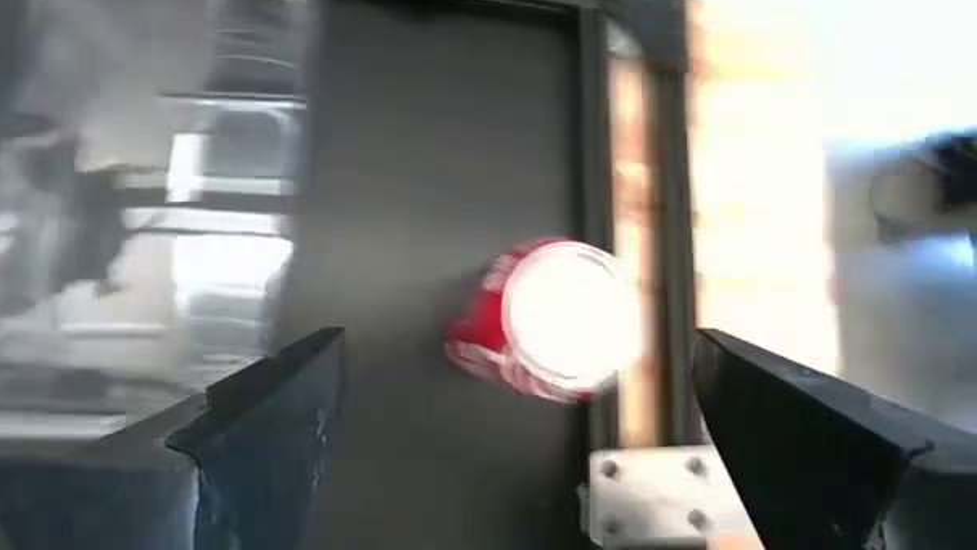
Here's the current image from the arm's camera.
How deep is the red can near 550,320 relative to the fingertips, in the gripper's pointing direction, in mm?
74mm

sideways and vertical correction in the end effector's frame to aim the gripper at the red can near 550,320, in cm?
2cm right, 3cm down

